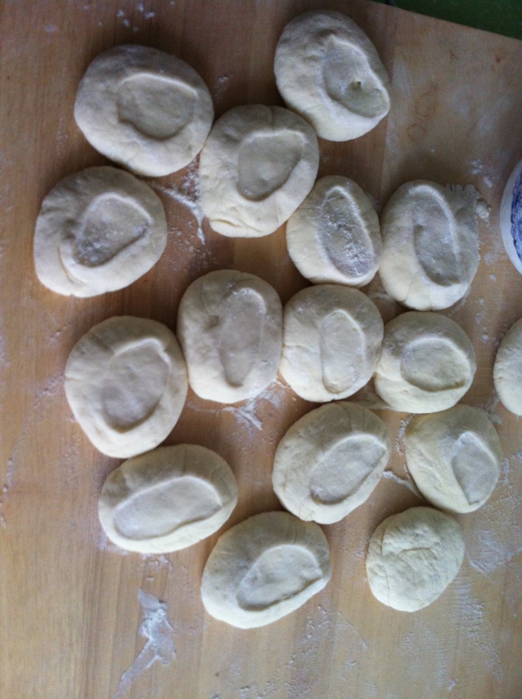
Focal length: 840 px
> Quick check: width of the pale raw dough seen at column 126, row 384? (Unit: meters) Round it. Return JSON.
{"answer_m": 0.07}
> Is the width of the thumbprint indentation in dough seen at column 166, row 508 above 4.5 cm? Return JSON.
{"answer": false}
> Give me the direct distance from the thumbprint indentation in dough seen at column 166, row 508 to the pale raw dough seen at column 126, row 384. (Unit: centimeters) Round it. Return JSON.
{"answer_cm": 8}
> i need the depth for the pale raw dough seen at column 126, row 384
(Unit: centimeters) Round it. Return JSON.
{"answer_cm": 47}
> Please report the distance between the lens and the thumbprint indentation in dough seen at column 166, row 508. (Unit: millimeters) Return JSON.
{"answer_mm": 483}
